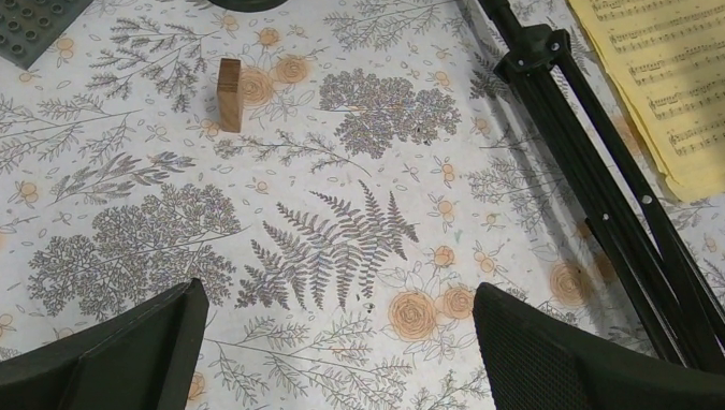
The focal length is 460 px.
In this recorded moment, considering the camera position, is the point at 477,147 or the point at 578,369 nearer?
the point at 578,369

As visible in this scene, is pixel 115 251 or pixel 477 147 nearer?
pixel 115 251

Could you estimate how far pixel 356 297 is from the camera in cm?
36.1

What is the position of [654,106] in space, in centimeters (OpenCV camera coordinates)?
(30.0, -10.0, 48.9)

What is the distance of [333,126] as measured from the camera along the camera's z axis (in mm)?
408

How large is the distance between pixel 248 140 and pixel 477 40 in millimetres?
252

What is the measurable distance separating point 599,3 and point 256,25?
37.3 centimetres

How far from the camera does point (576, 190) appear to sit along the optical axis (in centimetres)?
38.2

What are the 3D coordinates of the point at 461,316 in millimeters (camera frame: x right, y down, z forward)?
(80, 90, 374)

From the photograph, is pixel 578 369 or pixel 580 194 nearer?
pixel 578 369

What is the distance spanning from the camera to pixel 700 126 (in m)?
0.494

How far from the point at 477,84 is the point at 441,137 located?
0.240ft

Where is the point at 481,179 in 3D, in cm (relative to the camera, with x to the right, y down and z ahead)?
(10.6, -2.2, 42.0)

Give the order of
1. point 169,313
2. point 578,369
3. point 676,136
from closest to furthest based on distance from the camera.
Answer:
point 578,369 → point 169,313 → point 676,136

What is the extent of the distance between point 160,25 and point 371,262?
0.278 metres

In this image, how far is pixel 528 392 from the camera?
10.4cm

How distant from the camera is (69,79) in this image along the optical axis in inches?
14.66

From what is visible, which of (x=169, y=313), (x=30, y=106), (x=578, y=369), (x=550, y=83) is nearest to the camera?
(x=578, y=369)

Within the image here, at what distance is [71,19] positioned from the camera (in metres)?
0.388

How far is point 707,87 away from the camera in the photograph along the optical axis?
20.12 inches

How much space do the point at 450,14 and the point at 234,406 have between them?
412mm

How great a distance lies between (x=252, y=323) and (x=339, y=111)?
0.197 metres

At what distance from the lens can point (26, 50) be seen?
1.193 feet
